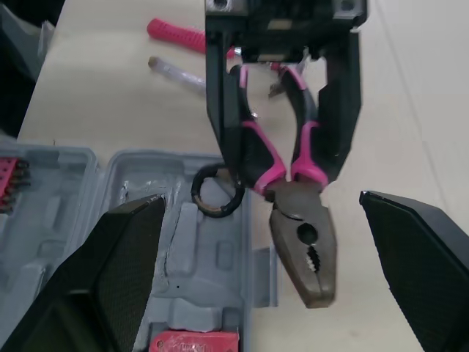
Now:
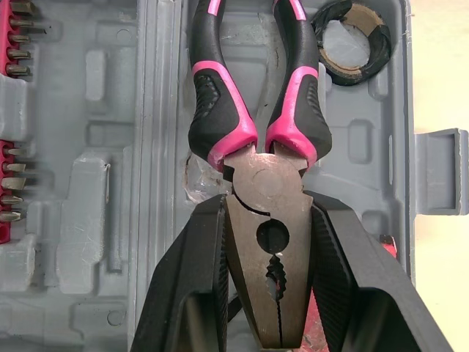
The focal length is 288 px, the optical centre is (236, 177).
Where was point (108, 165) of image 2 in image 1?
[43, 270]
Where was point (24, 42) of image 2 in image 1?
[14, 191]
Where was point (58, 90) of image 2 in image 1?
[27, 220]
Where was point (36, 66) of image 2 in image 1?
[17, 206]
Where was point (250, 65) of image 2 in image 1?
hidden
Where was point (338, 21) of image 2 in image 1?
[211, 178]
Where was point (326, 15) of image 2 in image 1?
[199, 176]
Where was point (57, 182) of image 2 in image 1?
[8, 282]
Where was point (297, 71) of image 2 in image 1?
hidden
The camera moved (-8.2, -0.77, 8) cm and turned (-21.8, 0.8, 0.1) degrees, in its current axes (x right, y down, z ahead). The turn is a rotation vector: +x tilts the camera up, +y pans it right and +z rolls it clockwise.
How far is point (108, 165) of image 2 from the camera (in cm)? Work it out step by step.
Same point in image 1: (43, 270)
Lens distortion: small
With the camera's turn undone = (43, 270) rotated by (21.8, -0.8, -0.1) degrees = (46, 158)
Disparity in x = 46 - 108 = -62 px
Pixels from centre = 46 - 236 = -190 px
Depth = (focal length * move right - pixels from centre * move ahead) / disparity = (288 * (-8.2) - (-190) * 8) / (-62) = (-2361.6 - (-1520)) / (-62) = -841.6 / (-62) = 13.6 cm
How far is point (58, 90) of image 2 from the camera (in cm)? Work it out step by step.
Same point in image 1: (27, 220)
Lens distortion: small
With the camera's turn undone = (27, 220) rotated by (21.8, -0.8, -0.1) degrees = (17, 109)
Disparity in x = 17 - 58 = -41 px
Pixels from centre = 17 - 236 = -219 px
Depth = (focal length * move right - pixels from centre * move ahead) / disparity = (288 * (-8.2) - (-219) * 8) / (-41) = (-2361.6 - (-1752)) / (-41) = -609.6 / (-41) = 14.9 cm
